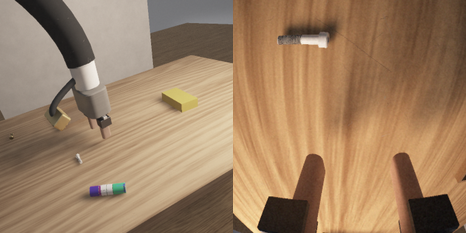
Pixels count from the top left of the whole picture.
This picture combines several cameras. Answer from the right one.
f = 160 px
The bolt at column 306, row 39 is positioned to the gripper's left.
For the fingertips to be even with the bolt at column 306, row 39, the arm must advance 0.013 m.
